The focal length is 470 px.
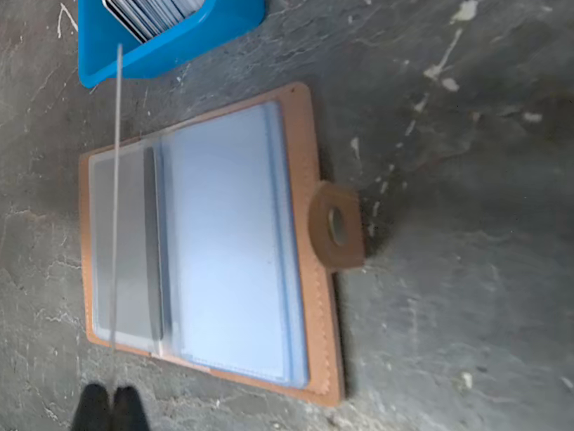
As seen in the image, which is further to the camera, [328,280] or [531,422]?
[328,280]

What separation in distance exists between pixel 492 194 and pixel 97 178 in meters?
0.19

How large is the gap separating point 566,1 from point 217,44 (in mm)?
117

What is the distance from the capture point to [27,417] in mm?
326

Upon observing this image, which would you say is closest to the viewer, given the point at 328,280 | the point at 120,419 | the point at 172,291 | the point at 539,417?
the point at 120,419

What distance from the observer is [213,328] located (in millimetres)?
206

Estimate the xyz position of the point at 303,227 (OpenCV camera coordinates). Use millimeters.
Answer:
(4, 4, 183)

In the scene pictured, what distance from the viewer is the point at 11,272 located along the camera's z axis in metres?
0.35

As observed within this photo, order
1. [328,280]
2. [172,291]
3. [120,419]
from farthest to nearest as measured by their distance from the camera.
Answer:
[172,291], [328,280], [120,419]

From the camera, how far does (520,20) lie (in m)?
0.15

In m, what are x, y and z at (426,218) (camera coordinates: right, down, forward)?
(0.038, -0.001, 0.167)

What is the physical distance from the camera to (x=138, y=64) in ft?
0.65

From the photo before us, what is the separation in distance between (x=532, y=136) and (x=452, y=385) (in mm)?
68

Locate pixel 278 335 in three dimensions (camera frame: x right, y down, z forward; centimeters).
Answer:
(-0.6, 4.0, 18.8)

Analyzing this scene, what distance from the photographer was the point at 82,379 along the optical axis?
0.925 feet

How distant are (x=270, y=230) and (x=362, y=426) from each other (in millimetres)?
64

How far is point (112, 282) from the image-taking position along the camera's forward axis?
24.7cm

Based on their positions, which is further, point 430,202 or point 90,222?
point 90,222

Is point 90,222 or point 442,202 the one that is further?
point 90,222

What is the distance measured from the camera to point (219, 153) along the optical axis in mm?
204

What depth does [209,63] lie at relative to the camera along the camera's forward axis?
220 mm

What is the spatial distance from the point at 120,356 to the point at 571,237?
0.20 meters

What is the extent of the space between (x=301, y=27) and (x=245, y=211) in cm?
7.1
